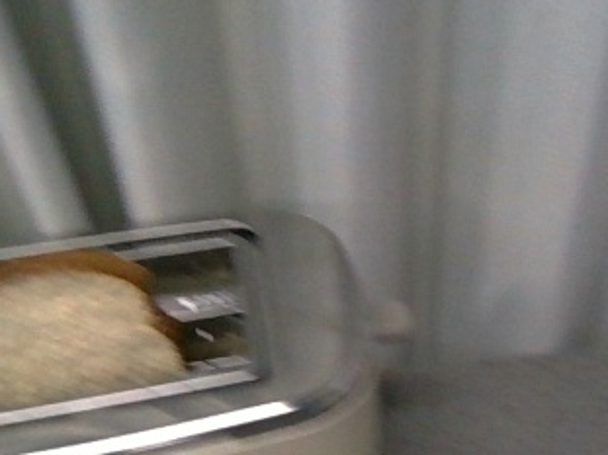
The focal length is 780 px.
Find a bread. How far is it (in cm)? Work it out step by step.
Location: (65, 325)
Endpoints: (40, 255), (65, 400)
Span in the image = sqrt((65 - 40)^2 + (400 - 255)^2) = 147 px
Physical span ≈ 6.1 cm
Distance = focal length * physical span / span in the image = 780 * 6.1 / 147 = 32.4 cm
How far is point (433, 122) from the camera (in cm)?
51.9
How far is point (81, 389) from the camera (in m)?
0.32
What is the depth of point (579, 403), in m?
0.57
